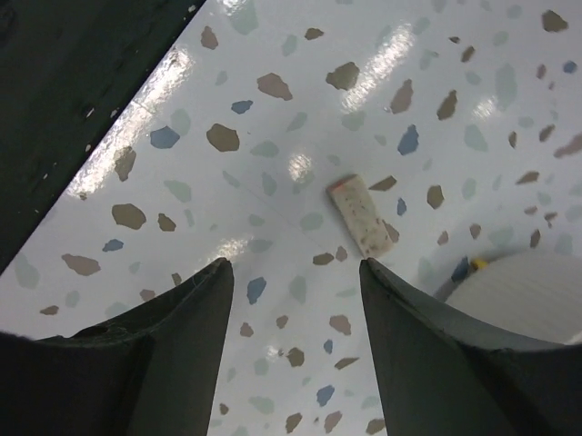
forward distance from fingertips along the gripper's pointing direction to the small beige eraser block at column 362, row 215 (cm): 6.1
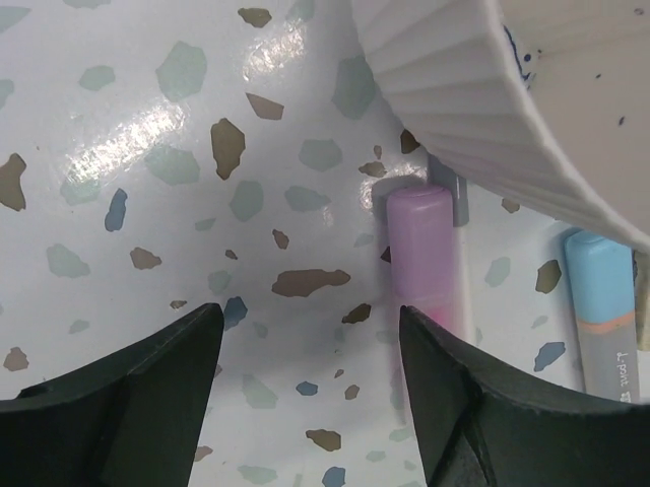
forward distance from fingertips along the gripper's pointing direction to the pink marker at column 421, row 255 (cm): 1.5
